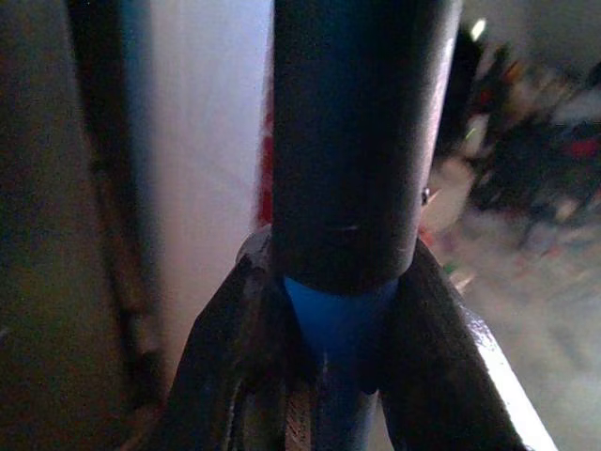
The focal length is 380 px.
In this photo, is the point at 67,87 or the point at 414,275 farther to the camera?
the point at 67,87

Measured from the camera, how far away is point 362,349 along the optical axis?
0.068 meters

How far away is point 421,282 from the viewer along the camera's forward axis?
0.066 m

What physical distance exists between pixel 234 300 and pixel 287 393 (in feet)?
0.069

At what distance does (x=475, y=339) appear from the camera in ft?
0.193

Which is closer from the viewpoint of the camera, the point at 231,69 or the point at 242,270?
the point at 242,270

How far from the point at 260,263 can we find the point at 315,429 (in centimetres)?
3.6

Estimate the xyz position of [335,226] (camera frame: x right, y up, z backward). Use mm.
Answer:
(5, -1, -57)

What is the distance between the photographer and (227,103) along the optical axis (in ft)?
1.294

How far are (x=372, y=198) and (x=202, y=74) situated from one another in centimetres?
42.3

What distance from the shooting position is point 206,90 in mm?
428

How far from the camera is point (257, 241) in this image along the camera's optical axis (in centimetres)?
7.8

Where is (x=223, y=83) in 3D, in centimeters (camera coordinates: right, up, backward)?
(-7.9, 14.2, -39.3)

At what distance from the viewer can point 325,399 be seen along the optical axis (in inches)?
2.83

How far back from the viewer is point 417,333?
0.211 feet

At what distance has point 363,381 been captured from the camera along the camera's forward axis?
73 millimetres

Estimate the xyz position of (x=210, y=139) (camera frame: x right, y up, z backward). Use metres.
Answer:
(-0.105, 0.095, -0.446)

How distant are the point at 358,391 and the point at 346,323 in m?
0.018

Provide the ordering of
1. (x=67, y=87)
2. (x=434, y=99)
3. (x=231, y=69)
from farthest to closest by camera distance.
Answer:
(x=67, y=87), (x=231, y=69), (x=434, y=99)

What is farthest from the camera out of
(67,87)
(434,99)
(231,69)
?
(67,87)

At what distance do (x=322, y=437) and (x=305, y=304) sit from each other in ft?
0.105

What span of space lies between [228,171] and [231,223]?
0.200ft
